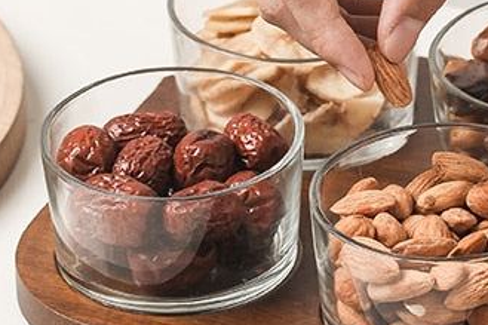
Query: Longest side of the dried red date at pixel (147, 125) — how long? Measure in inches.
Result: about 1.2in
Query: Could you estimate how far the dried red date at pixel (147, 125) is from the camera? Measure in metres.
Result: about 1.001m
